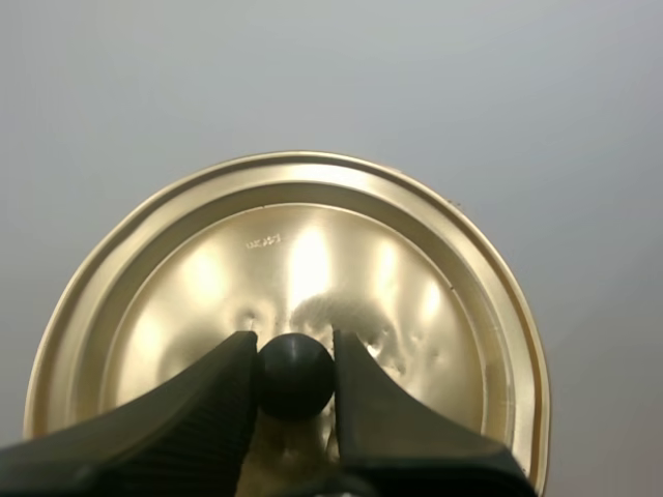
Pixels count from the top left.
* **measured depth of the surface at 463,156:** 37.2 cm.
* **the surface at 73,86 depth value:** 32.6 cm.
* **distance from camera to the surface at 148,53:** 33.1 cm.
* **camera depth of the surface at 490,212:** 38.5 cm.
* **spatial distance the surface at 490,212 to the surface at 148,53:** 33.3 cm.
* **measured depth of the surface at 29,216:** 33.3 cm.
